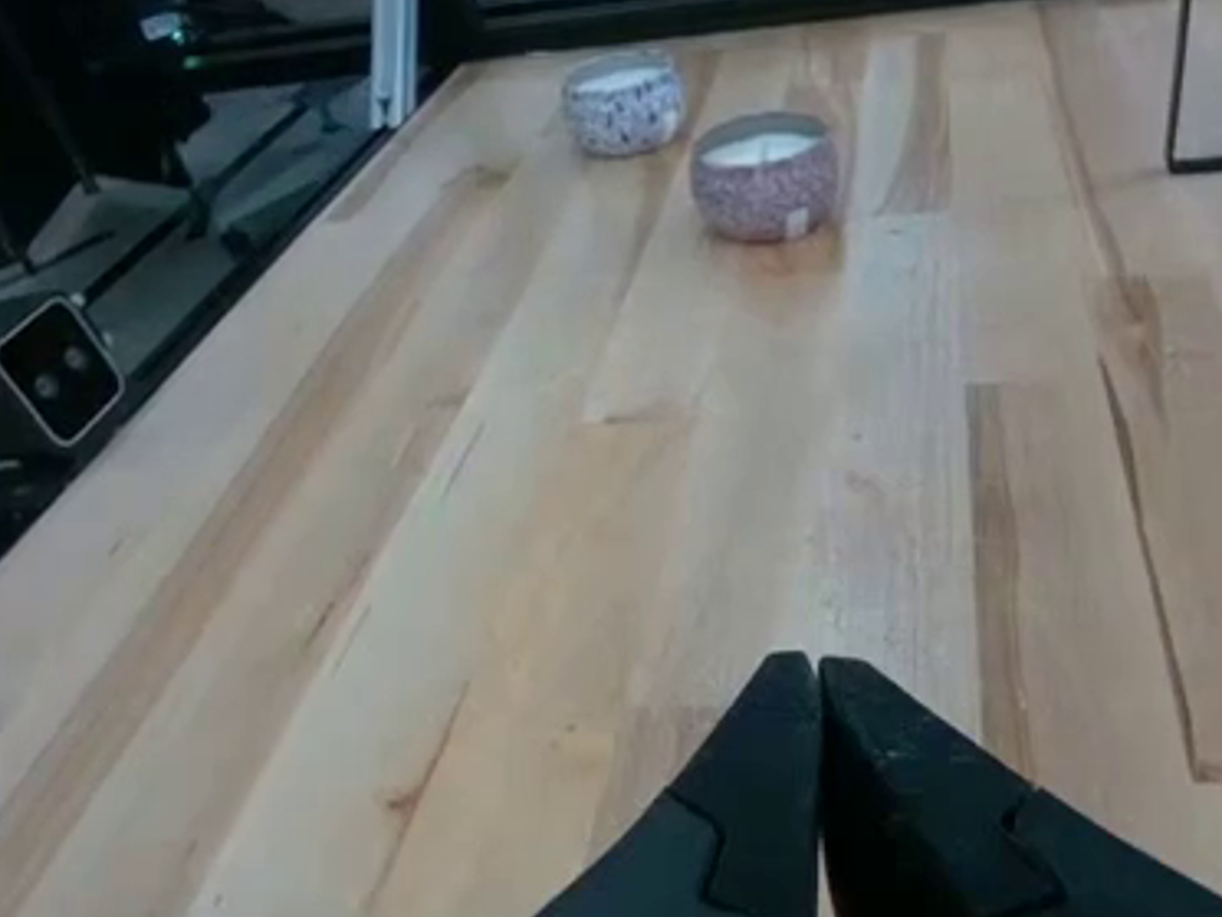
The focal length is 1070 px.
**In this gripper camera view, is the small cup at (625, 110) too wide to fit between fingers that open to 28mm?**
Yes

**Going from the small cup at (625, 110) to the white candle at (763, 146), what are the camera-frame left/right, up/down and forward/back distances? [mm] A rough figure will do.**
66 right / 49 down / 86 back

